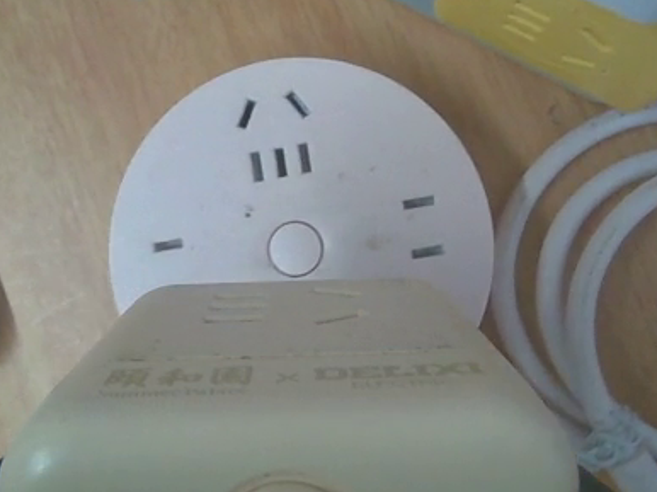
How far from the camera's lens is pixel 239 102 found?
0.174m

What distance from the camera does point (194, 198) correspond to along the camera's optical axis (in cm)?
17.4

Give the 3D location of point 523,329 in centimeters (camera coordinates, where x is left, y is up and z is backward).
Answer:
(-5.4, -2.3, -19.0)

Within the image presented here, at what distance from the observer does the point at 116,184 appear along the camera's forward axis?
8.08 inches

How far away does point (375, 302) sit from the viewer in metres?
0.098

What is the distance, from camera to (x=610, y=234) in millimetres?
186

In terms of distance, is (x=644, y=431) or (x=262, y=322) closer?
(x=262, y=322)

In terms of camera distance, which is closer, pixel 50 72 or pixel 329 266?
pixel 329 266

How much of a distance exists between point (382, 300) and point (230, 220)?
0.083 metres

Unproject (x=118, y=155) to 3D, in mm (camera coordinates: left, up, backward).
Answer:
(66, 28, -206)

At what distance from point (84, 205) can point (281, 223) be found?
7.3 cm

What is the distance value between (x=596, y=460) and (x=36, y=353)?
0.539 ft

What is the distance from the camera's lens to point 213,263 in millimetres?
173

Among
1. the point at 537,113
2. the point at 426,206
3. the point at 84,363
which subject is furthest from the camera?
the point at 537,113

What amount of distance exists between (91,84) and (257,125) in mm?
69

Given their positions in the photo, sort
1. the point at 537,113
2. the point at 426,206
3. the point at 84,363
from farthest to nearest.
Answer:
the point at 537,113 → the point at 426,206 → the point at 84,363

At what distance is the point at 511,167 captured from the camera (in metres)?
0.197

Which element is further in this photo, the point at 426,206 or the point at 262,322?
the point at 426,206

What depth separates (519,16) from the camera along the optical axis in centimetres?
15.0

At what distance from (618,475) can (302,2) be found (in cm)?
15.9

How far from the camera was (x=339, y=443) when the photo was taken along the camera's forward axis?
0.194ft

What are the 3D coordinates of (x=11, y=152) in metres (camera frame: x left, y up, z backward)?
(0.102, 0.030, -0.208)

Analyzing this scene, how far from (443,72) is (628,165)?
5.9 centimetres
